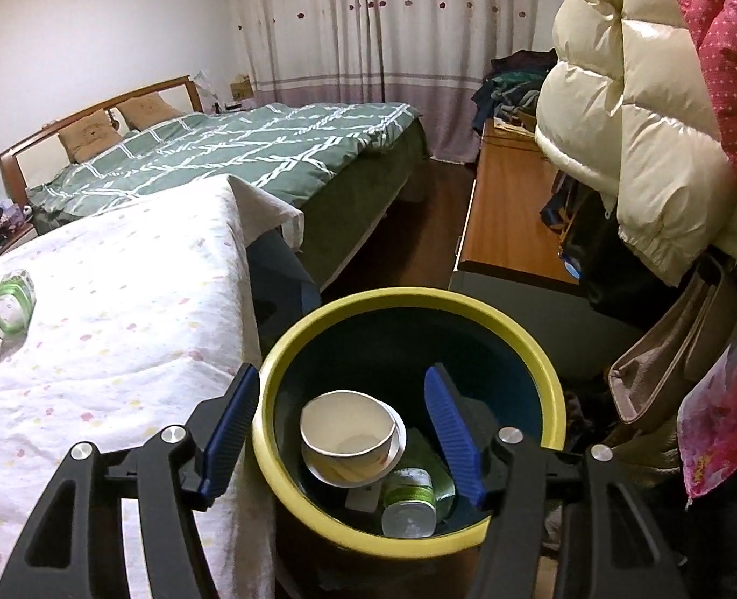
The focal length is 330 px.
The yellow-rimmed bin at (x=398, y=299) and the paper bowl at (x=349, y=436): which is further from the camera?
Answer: yellow-rimmed bin
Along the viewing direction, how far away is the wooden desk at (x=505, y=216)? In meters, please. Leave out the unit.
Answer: 0.696
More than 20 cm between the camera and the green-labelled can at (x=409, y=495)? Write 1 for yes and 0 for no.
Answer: 1
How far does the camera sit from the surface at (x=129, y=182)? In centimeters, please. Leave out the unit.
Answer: 112.6
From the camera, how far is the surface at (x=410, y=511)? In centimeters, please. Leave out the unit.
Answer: 25.6
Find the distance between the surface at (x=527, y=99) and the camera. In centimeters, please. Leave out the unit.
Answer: 148.8
